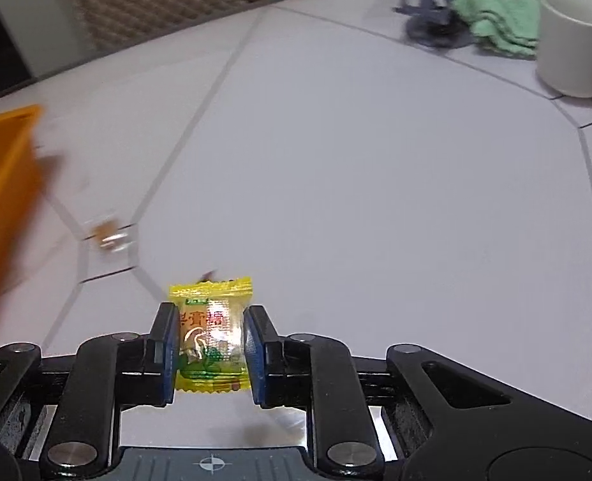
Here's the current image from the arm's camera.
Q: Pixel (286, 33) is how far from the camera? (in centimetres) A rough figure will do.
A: 54
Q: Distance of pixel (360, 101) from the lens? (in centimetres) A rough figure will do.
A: 44
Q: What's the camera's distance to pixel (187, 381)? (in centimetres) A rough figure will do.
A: 13
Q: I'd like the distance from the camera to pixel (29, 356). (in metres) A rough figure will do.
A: 0.08
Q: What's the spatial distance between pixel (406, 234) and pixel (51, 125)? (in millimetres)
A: 422
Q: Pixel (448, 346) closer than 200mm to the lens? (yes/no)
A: no
